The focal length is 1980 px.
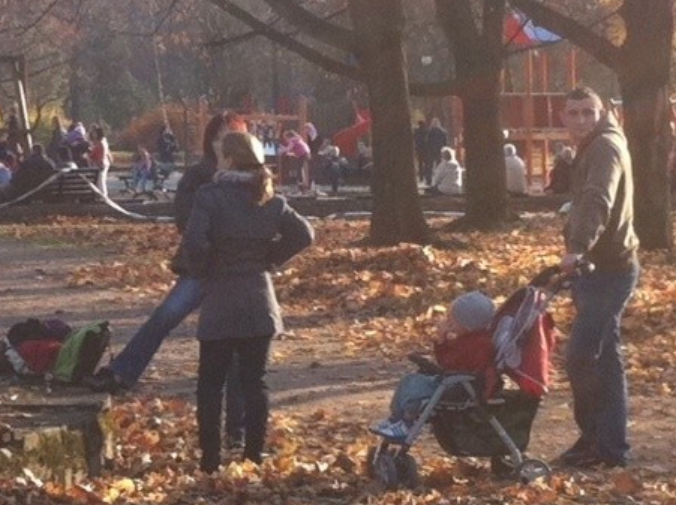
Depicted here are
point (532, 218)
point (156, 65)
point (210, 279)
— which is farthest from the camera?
point (156, 65)

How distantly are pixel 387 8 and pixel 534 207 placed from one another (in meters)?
13.2

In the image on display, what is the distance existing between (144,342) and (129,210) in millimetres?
22518

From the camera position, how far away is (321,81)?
2589 inches

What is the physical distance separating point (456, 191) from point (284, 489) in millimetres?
28572

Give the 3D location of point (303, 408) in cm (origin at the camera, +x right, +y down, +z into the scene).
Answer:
(-20, 93, 1174)

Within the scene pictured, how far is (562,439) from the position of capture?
10.5 m

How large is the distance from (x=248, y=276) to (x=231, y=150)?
585 millimetres

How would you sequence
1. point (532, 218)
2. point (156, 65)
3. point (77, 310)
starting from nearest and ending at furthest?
point (77, 310) → point (532, 218) → point (156, 65)

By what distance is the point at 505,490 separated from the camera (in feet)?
27.8

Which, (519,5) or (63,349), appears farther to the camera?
(519,5)

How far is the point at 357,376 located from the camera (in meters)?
13.2

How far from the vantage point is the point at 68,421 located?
28.5ft

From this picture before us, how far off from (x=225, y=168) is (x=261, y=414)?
1.17 metres

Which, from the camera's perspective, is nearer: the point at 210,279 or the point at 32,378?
the point at 210,279

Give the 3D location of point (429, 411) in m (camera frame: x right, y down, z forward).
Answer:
(0.40, 0.69, 8.62)

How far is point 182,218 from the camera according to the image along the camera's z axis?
1080 centimetres

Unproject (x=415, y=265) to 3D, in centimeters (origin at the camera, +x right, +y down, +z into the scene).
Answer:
(78, 13, 1975)

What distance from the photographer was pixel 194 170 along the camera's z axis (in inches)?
424

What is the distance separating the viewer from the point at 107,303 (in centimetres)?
1824

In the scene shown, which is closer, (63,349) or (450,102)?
(63,349)

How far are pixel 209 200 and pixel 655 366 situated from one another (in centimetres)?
552

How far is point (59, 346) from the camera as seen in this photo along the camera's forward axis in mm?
11342
